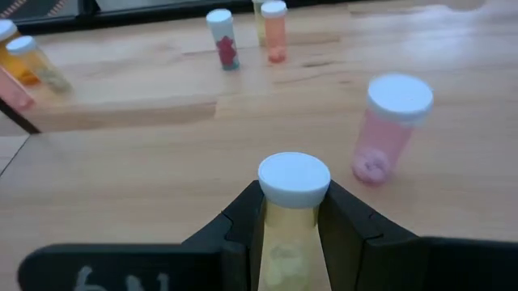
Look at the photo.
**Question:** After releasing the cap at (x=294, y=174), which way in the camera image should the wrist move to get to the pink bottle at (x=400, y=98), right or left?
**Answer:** Right

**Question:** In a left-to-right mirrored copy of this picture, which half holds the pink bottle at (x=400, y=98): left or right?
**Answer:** Left

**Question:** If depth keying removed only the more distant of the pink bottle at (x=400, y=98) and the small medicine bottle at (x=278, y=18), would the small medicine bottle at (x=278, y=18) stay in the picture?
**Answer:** No

